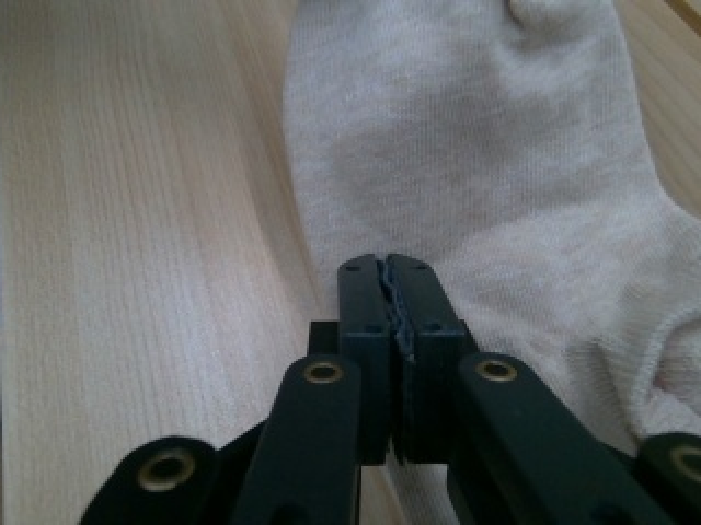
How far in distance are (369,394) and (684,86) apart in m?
0.13

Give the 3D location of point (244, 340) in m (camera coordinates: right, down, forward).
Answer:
(-0.026, 0.019, 0.117)

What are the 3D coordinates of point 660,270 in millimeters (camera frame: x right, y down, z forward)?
(62, 2, 96)

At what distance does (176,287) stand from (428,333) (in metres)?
0.08

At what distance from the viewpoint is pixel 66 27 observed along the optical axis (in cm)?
17.0

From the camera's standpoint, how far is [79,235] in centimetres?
13.4

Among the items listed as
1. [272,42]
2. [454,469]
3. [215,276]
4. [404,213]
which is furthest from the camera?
[272,42]

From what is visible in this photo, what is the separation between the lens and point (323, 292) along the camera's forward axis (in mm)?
117

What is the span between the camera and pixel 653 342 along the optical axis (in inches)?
3.40

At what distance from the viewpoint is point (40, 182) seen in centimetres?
14.3

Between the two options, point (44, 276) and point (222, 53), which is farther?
point (222, 53)

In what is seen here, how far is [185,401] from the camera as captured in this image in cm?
11.2

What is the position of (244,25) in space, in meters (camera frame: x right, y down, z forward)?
(-0.036, -0.081, 0.161)

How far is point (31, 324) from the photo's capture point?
124 mm

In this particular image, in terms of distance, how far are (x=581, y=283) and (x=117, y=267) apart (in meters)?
0.12

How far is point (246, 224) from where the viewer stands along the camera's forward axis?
0.426 ft

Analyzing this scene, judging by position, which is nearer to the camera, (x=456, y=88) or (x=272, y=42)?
(x=456, y=88)

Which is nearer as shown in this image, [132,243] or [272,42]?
[132,243]

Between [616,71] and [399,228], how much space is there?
0.236 feet

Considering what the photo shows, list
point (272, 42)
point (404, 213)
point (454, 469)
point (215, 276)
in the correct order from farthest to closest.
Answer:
point (272, 42)
point (215, 276)
point (404, 213)
point (454, 469)

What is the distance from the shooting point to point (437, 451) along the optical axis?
2.68 inches

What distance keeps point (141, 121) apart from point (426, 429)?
0.13 metres
